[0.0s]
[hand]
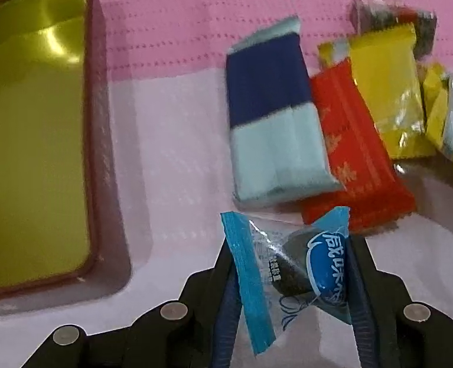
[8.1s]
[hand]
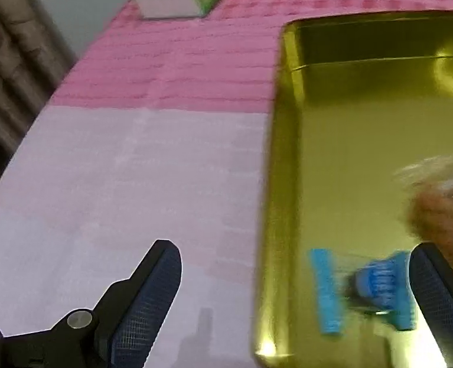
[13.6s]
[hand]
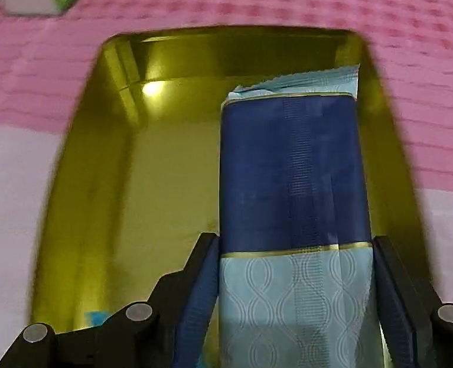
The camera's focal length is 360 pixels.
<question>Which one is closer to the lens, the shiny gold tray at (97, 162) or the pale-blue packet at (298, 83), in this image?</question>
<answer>The pale-blue packet.</answer>
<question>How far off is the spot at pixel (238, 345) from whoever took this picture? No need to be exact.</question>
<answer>4 inches.</answer>
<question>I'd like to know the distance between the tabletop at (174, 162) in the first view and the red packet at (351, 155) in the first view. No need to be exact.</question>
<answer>4 inches.</answer>
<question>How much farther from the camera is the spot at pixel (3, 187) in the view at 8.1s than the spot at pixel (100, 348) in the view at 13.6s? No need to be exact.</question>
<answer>10 inches.</answer>
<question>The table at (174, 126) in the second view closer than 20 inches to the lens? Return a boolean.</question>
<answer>True</answer>
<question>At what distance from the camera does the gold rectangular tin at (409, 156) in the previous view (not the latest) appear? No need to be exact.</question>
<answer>8 inches.</answer>
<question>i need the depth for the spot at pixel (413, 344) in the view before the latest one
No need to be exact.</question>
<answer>6 inches.</answer>
